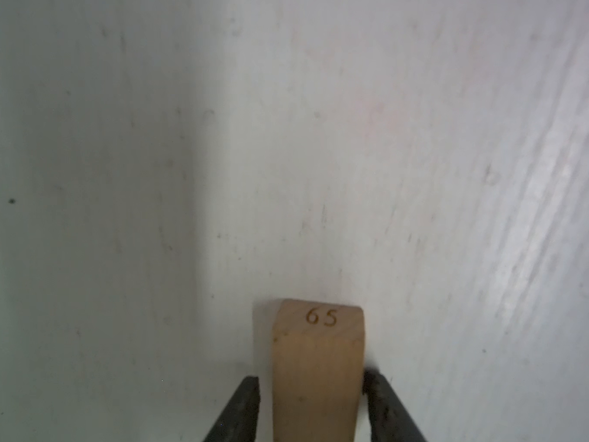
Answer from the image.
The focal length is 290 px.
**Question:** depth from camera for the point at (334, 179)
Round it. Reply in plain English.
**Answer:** The point at (334, 179) is at a depth of 7 centimeters.

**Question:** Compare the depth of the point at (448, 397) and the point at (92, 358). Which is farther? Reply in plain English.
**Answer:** Of the point at (448, 397) and the point at (92, 358), the more distant from the viewpoint is the point at (92, 358).

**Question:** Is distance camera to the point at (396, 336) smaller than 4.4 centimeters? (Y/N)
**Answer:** N

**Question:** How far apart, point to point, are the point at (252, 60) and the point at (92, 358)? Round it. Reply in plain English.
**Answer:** Between the point at (252, 60) and the point at (92, 358), the distance is 11 centimeters.

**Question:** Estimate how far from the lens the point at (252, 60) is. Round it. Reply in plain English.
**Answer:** The point at (252, 60) lies at roughly 7 centimeters from the camera.

